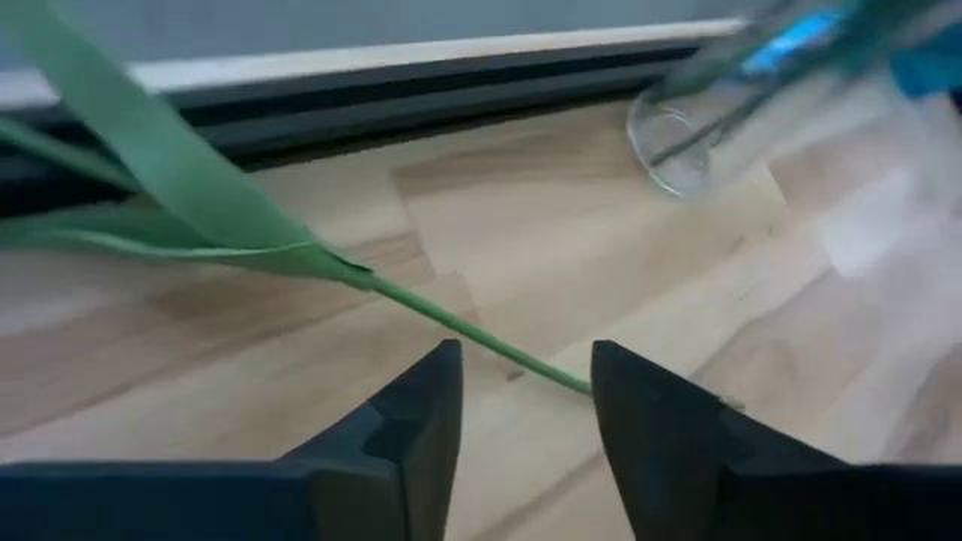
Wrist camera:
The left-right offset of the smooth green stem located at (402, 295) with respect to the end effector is 0.038 m to the left.
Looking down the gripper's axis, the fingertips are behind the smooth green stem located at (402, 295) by 0.053 m.
